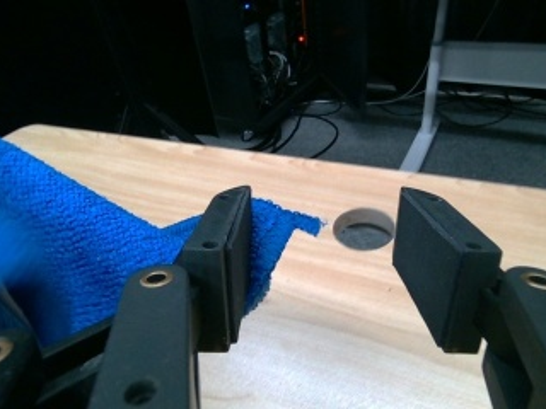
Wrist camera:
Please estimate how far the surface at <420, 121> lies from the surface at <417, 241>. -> 1708 mm
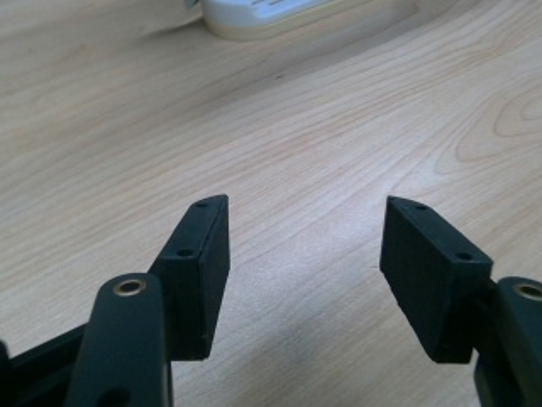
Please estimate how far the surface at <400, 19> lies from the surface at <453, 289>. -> 249 mm
